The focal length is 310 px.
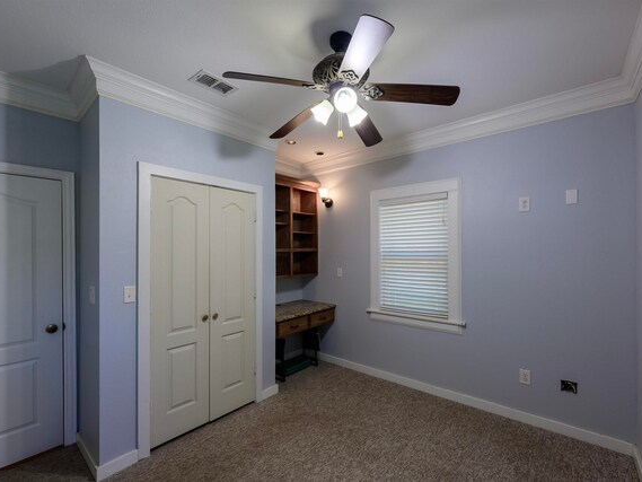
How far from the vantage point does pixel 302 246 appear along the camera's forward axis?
413cm

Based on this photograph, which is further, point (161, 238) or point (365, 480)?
point (161, 238)

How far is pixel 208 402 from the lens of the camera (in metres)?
2.59

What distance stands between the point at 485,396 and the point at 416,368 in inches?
25.8

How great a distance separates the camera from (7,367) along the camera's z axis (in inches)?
84.5

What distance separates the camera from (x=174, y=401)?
7.85 ft

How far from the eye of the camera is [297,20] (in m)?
1.57

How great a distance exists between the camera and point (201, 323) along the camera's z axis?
8.37 feet

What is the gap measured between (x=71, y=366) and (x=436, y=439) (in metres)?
2.82

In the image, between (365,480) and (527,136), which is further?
(527,136)

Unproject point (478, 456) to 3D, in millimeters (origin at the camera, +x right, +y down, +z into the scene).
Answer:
(1110, 1508, 2122)

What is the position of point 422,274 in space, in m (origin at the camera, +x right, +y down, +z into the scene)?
(1.04, 0.35, 3.11)

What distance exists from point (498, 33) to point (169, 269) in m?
2.60

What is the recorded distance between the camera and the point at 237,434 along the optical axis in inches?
96.6

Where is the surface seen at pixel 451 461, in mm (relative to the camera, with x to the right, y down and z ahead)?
(906, 1515, 2093)

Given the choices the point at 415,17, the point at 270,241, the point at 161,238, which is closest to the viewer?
the point at 415,17

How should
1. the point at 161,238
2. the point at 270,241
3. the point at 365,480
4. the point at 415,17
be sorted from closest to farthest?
the point at 415,17 → the point at 365,480 → the point at 161,238 → the point at 270,241

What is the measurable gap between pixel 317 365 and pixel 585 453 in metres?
2.55

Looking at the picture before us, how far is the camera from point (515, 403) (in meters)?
2.55

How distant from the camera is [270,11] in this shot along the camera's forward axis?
1.52m

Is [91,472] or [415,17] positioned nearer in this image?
[415,17]

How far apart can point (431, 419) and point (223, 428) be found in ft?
5.69

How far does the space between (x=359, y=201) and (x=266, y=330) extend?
1.77 metres
